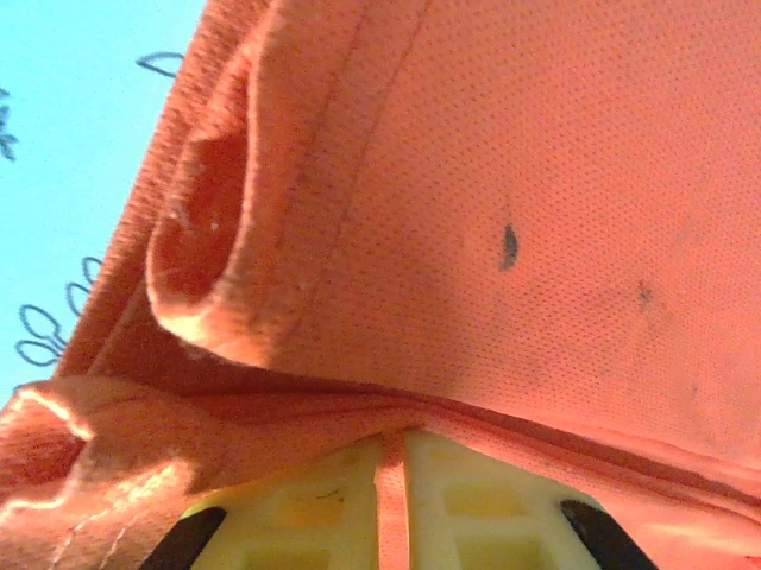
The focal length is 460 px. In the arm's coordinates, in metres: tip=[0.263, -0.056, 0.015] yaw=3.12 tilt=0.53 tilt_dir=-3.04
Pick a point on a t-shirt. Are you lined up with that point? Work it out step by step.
T-shirt: pixel (498, 215)
Spot straight below the gripper: (393, 455)
Error right in the image ≈ 0.019 m
Error up in the image ≈ 0.047 m
Image right, in the arm's axes = (cos(yaw), sin(yaw)) = (cos(3.12), sin(3.12)) = (-1.000, 0.022)
Image up, in the arm's axes = (-sin(yaw), cos(yaw)) = (-0.022, -1.000)
Move = error right × image right + error up × image up = 0.019 × (-1.000, 0.022) + 0.047 × (-0.022, -1.000) = (-0.020, -0.047) m
Goal = tip + move = (0.263, -0.056) + (-0.020, -0.047) = (0.243, -0.103) m
Distance to move = √((-0.020)² + (-0.047)²) = 0.051 m
Lined up (within 0.02 m)? 0.051 ≥ 0.02, so no
